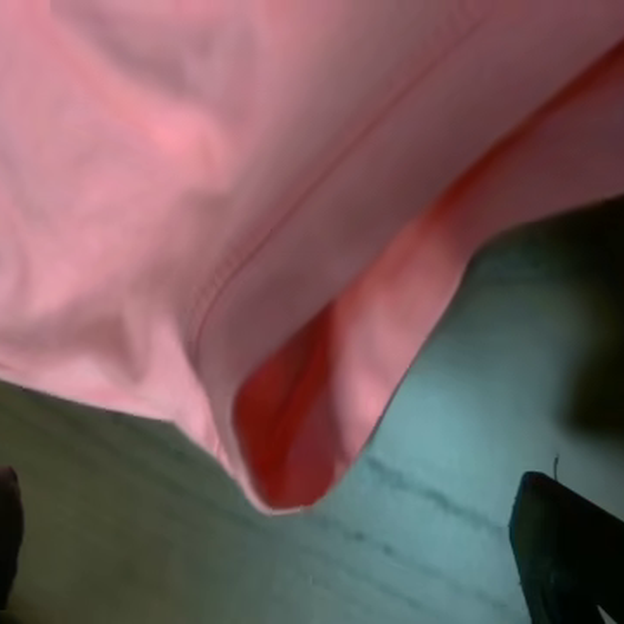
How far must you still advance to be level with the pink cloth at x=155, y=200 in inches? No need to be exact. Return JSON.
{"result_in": 3}
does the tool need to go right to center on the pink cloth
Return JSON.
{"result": false}
